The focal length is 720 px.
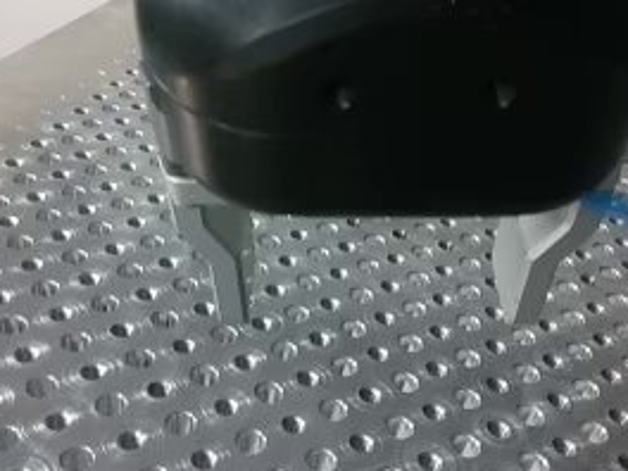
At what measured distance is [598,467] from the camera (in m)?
0.210

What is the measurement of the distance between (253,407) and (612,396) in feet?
0.398

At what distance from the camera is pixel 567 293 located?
286mm

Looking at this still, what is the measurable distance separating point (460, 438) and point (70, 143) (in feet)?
0.692

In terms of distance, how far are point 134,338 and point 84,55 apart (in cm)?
23.8

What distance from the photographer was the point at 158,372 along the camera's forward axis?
0.699 ft

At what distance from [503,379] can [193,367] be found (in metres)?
0.101

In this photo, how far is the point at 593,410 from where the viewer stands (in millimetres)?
231

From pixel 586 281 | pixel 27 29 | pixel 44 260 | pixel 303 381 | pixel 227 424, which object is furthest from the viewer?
pixel 27 29

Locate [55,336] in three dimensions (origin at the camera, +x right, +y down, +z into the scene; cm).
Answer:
(-7.8, 3.1, 21.9)

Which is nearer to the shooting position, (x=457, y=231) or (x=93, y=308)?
(x=93, y=308)

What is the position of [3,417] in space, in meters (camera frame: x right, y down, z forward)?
(-0.082, 0.048, 0.190)

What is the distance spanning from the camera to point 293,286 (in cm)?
26.0

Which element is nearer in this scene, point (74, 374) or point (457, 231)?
point (74, 374)

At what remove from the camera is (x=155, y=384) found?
21.0cm

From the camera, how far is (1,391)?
0.648ft

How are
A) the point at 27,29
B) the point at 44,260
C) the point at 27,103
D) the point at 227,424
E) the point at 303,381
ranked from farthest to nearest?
the point at 27,29
the point at 27,103
the point at 44,260
the point at 303,381
the point at 227,424

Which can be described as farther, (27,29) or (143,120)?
(27,29)

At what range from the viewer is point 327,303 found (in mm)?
258

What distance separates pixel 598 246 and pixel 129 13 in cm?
33.2

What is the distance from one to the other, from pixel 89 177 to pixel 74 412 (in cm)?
13.0

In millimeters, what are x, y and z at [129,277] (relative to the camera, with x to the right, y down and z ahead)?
(-65, 15, 254)

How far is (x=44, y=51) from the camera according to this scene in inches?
16.00
